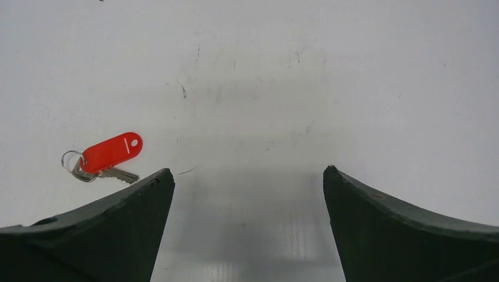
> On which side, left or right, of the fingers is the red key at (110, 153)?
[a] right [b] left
[b]
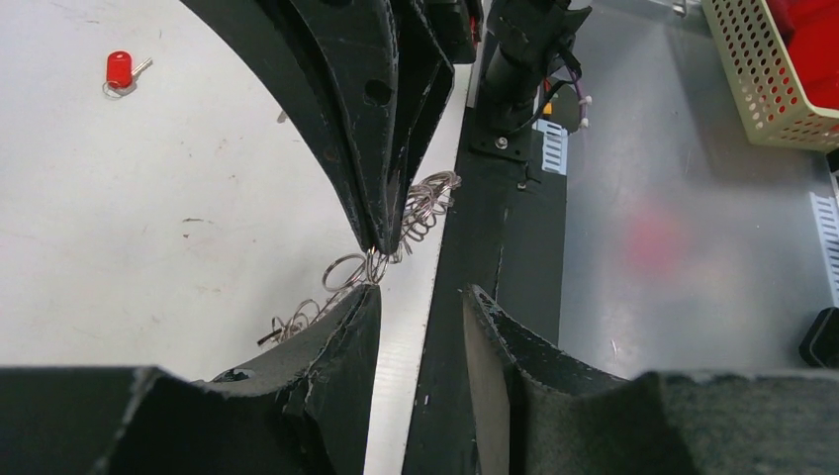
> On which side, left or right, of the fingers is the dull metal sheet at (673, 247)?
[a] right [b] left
[a]
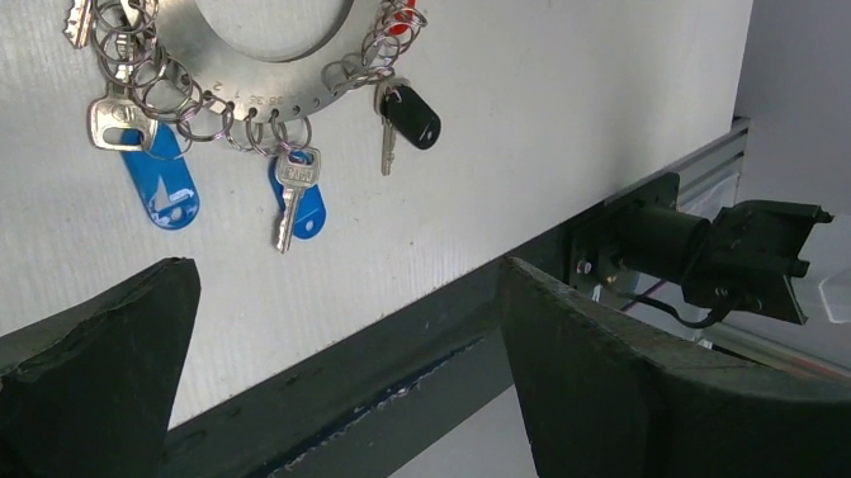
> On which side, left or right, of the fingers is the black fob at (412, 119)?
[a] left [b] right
[b]
